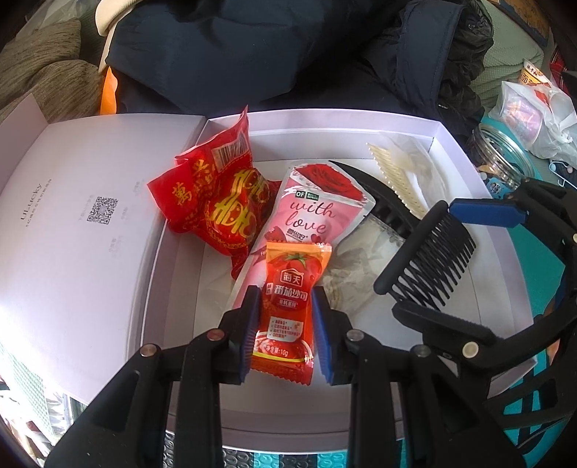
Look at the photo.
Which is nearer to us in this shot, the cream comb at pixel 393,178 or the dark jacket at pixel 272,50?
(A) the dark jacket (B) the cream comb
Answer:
A
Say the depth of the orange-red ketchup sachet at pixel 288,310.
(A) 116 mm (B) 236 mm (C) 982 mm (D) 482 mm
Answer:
A
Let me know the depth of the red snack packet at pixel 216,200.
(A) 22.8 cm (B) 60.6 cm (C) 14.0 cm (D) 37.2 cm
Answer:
C
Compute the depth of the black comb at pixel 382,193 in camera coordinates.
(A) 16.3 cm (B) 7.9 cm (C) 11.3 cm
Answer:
A
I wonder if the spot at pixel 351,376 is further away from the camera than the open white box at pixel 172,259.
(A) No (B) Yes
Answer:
A
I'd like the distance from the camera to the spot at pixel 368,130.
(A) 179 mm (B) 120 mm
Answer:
A
